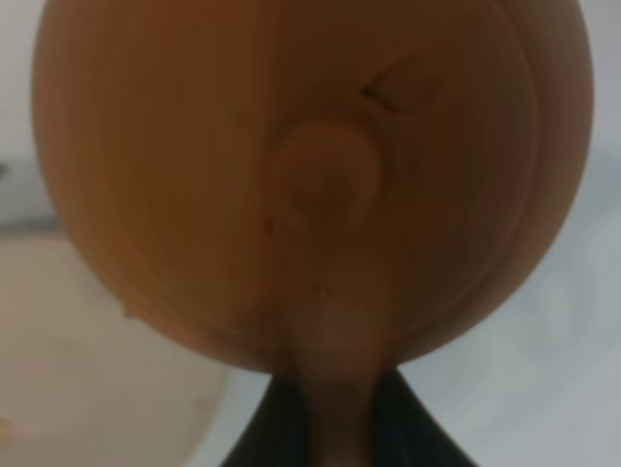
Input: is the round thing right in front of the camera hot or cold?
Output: Can't tell its temperature from a photo.
Input: Is the camera closer to the spot at (66, 372) than to the point at (471, 443)? Return a boolean.
Output: true
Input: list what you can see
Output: brown round object, dark gripper parts, blurry beige rounded shape, pale surface
Input: Estimate how far from the lens the point at (119, 393) is. Round it.
Output: 23 centimeters
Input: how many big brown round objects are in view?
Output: There is one big brown round object.
